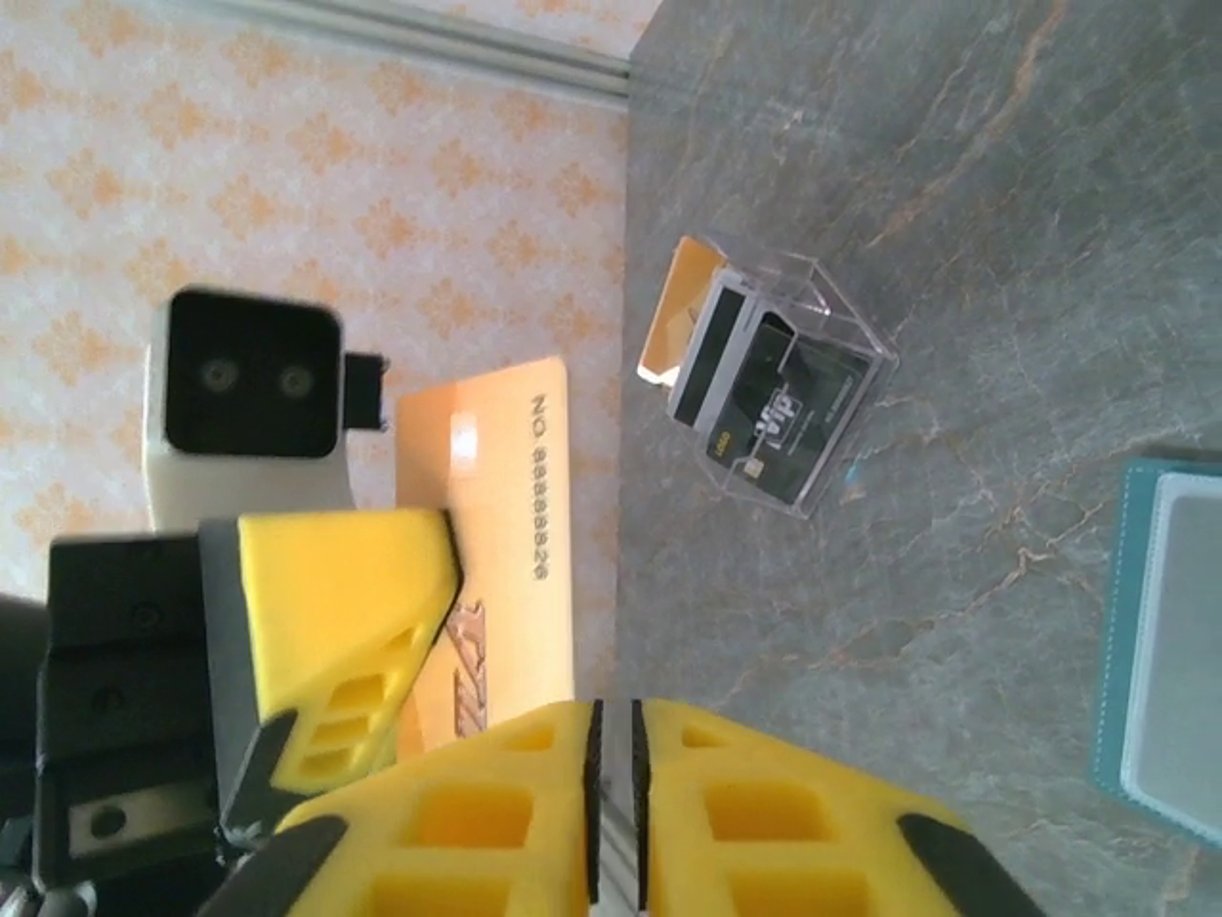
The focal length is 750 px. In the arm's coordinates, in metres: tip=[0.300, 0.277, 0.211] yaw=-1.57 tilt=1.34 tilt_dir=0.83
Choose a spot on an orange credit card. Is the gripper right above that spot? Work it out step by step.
Orange credit card: at (482, 440)
Spot straight below the gripper: right of the picture
Offset right in the picture: about -0.026 m
Offset up in the picture: about 0.044 m
Picture right, in the arm's axes = (cos(yaw), sin(yaw)) = (cos(-1.57), sin(-1.57)) = (0.001, -1.000)
Picture up, in the arm's axes = (-sin(yaw), cos(yaw)) = (1.000, 0.001)
Move = offset right * picture right + offset up * picture up = -0.026 * (0.001, -1.000) + 0.044 * (1.000, 0.001) = (0.044, 0.026) m
New position = tip + move = (0.300, 0.277) + (0.044, 0.026) = (0.344, 0.303) m
Distance to move = sqrt(0.044^2 + 0.026^2) = 0.051 m
Lined up (within 0.02 m)? 0.051 >= 0.02, so no
